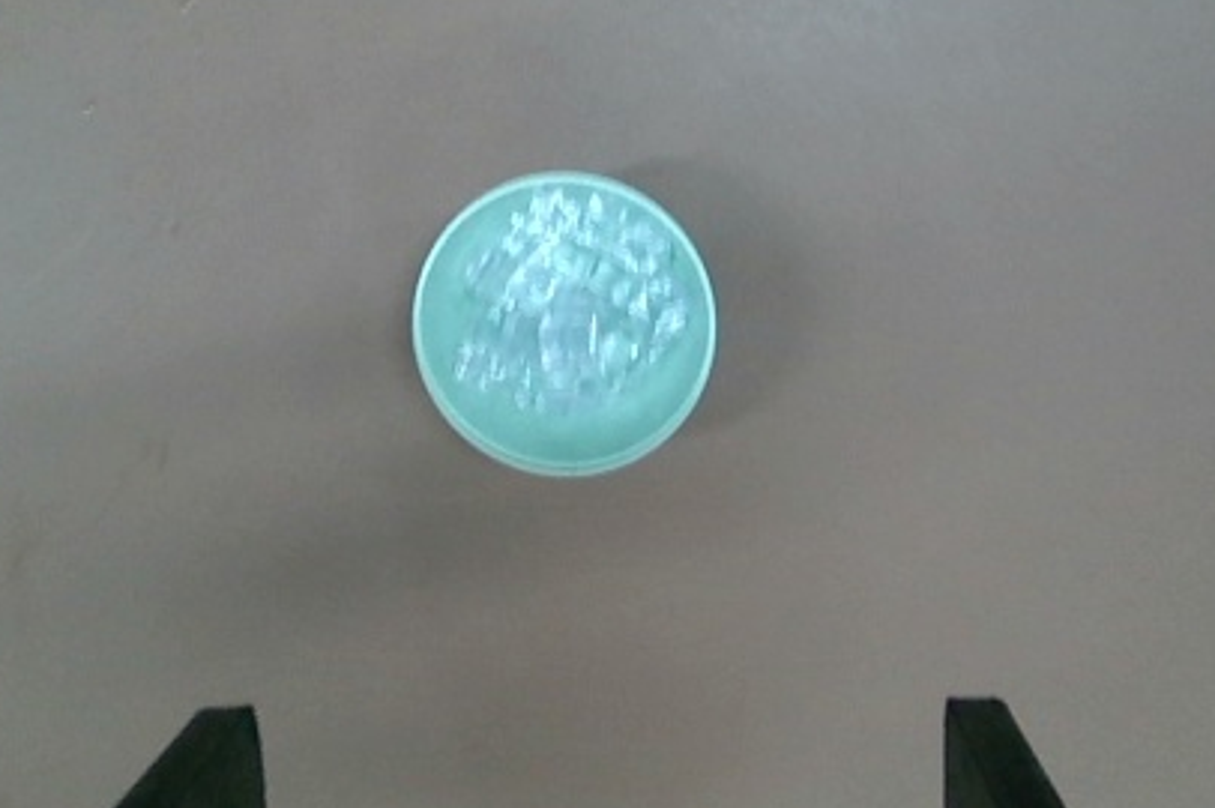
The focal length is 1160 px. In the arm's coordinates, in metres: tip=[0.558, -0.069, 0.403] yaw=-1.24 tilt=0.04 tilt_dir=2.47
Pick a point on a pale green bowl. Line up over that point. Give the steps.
Pale green bowl: at (597, 438)
Where the gripper would land: (678, 319)
Error right in the image ≈ -0.038 m
Error up in the image ≈ -0.056 m
Image right, in the arm's axes = (cos(yaw), sin(yaw)) = (cos(-1.24), sin(-1.24)) = (0.325, -0.946)
Image up, in the arm's axes = (-sin(yaw), cos(yaw)) = (0.946, 0.325)
Move = error right × image right + error up × image up = -0.038 × (0.325, -0.946) + (-0.056) × (0.946, 0.325) = (-0.065, 0.018) m
New position = tip + move = (0.558, -0.069) + (-0.065, 0.018) = (0.493, -0.051) m
Distance to move = √((-0.065)² + 0.018²) = 0.067 m
Already lined up (within 0.02 m)? 0.067 ≥ 0.02, so no
